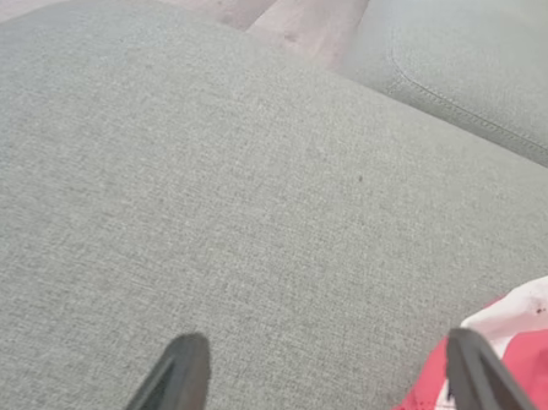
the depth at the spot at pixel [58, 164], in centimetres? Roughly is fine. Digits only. 28
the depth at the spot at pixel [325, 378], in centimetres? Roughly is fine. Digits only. 22
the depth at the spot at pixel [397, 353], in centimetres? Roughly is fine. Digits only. 24
